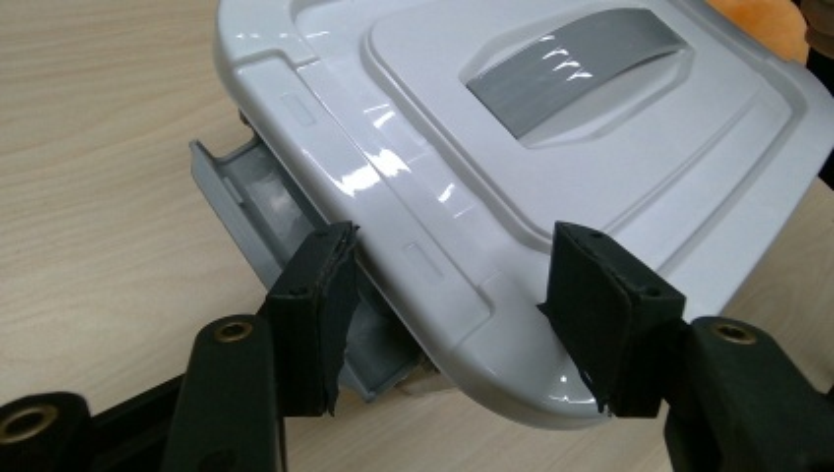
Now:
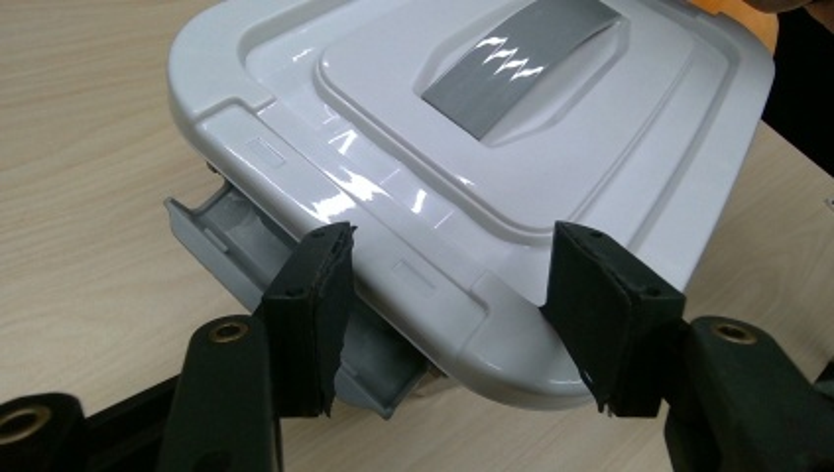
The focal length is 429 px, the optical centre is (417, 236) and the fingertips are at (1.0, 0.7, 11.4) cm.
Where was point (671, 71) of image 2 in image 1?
[731, 108]
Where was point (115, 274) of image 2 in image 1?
[143, 265]
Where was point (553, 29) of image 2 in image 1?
[613, 43]
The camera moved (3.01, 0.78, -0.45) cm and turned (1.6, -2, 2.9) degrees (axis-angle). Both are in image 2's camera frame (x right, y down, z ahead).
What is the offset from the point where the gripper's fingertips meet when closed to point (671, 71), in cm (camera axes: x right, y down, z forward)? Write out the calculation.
Same point in image 1: (731, 108)
Lens distortion: small
Corrected for the turn = (731, 108) rotated by (-1.6, 2, -2.9) degrees = (745, 101)
Disparity in x = 745 - 671 = 74 px
Pixels from centre = 745 - 417 = 328 px
Depth = (focal length * move right - pixels from centre * move ahead) / disparity = (429 * 3.01 - 328 * (-0.45)) / 74 = (1291.29 - (-147.6)) / 74 = 1438.89 / 74 = 19.4 cm
Right of the camera ≈ 11.6 cm
Down from the camera ≈ -7.6 cm
From the fingertips = (right, down, depth) - fingertips = (11.6, -7.6, 19.4) - (1.0, 0.7, 11.4) = (10.6, -8.3, 8.0) cm
Between the fingers? no
